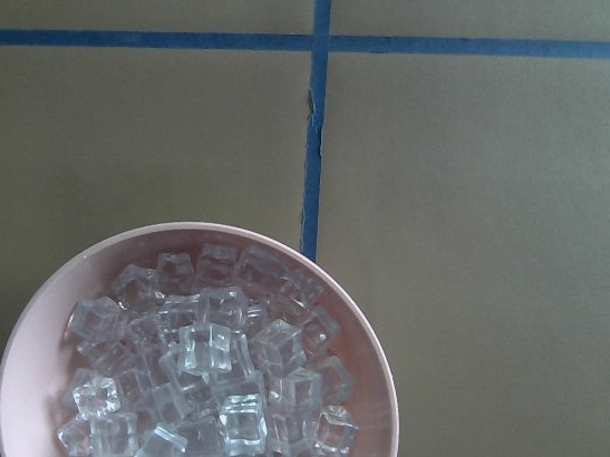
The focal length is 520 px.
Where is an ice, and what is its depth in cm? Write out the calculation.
Position in the image: (115, 445)
Edges: (92, 438), (137, 436)
Size in the image = √((137 - 92)² + (438 - 436)²) = 45 px
Actual size ≈ 2.6 cm
Depth = focal length · actual size / size in the image = 520 · 2.6 / 45 = 30.0 cm
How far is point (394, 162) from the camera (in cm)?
33.2
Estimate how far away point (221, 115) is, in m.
0.337
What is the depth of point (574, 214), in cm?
32.7
